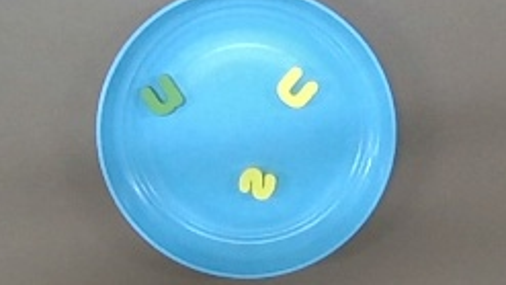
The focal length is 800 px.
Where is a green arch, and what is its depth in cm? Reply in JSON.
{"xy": [160, 97], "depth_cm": 53.3}
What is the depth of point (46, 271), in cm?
56.3
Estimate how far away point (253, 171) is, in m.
0.544
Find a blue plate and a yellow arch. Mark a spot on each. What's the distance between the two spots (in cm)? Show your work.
Blue plate: at (220, 220), depth ~ 55.1 cm
Yellow arch: at (304, 93), depth ~ 53.4 cm
Gap across the image ~ 10.4 cm
Depth gap = 55.1 - 53.4 = 1.7 cm
Distance = sqrt(gap across the image**2 + depth gap**2) = sqrt(10.4**2 + 1.7**2) = 10.5 cm
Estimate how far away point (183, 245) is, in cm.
54.4
